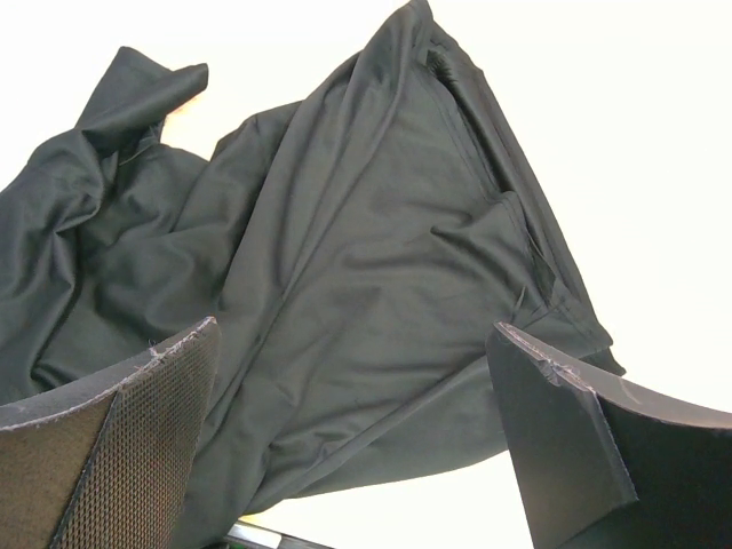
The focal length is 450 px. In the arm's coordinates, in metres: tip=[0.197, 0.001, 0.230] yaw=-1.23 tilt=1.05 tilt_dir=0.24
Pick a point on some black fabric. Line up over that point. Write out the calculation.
Black fabric: at (357, 235)
Going straight down, the gripper lands at: (313, 344)
Gap right in the image ≈ 0.036 m
Gap up in the image ≈ 0.091 m
Image right, in the arm's axes = (cos(yaw), sin(yaw)) = (cos(-1.23), sin(-1.23)) = (0.334, -0.942)
Image up, in the arm's axes = (-sin(yaw), cos(yaw)) = (0.942, 0.334)
Move = gap right × image right + gap up × image up = 0.036 × (0.334, -0.942) + 0.091 × (0.942, 0.334) = (0.098, -0.004) m
New position = tip + move = (0.197, 0.001) + (0.098, -0.004) = (0.295, -0.003) m
Length of the move = √(0.098² + (-0.004)²) = 0.098 m
Already lined up (within 0.02 m)? 0.098 ≥ 0.02, so no
